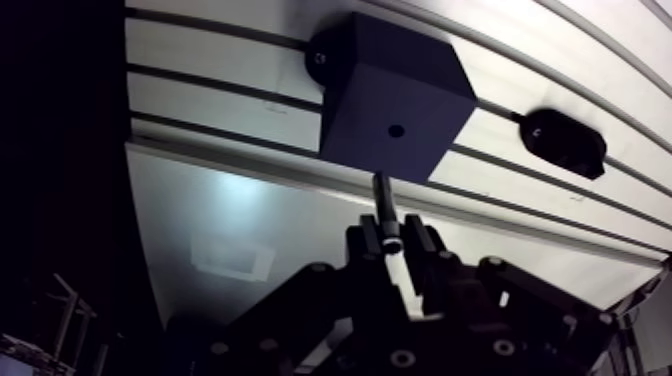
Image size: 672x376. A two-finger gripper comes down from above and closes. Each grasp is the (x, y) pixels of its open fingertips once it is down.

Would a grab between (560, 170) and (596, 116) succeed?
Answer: Yes

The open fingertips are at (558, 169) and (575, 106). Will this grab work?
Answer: Yes

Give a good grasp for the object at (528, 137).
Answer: [[553, 168], [595, 114]]

